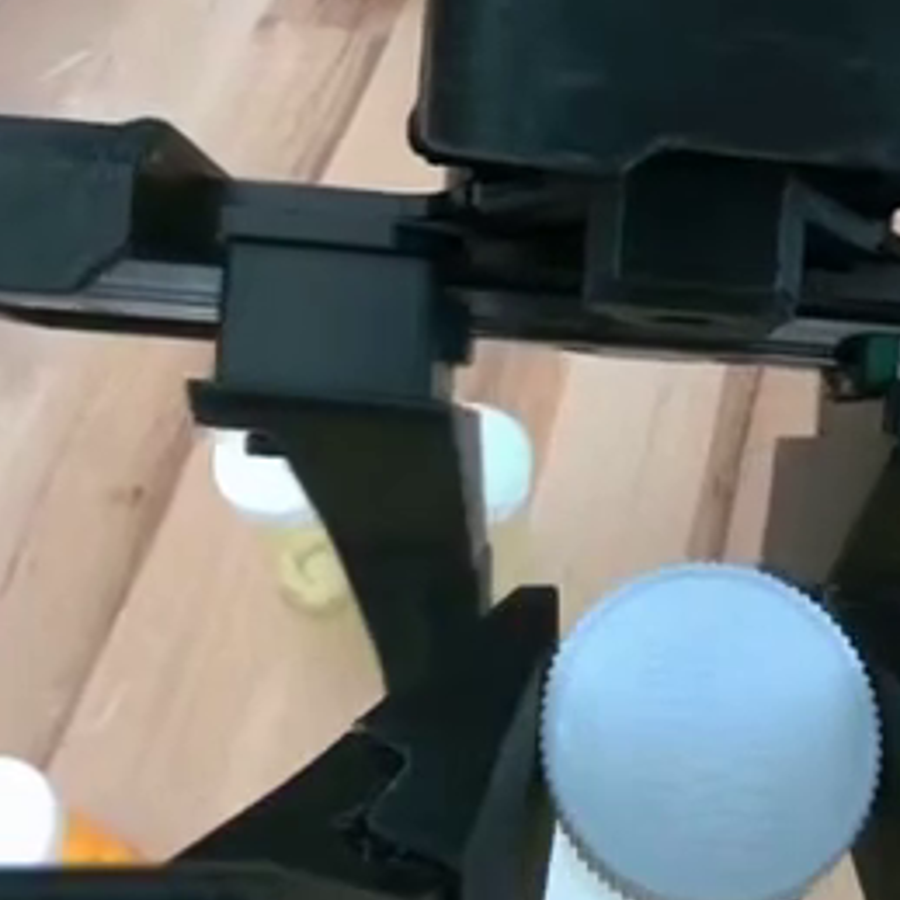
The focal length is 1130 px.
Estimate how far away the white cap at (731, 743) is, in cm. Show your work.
Actual size ≈ 2.5 cm
Endpoints: (543, 743), (877, 743)
Size in the image = 877 − 543 = 334 px
Distance = focal length × actual size / size in the image = 1130 × 2.5 / 334 = 8.5 cm
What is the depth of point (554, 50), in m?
0.077
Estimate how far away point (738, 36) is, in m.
0.075
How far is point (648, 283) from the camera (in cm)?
9.7
